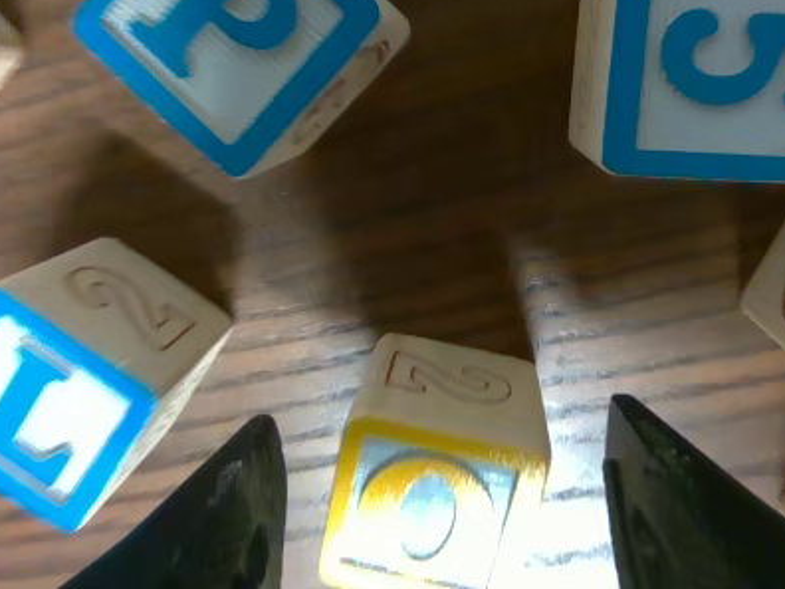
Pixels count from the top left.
Seen from the camera, the wooden cube at (x=443, y=461) lies at a depth of 9 centimetres.
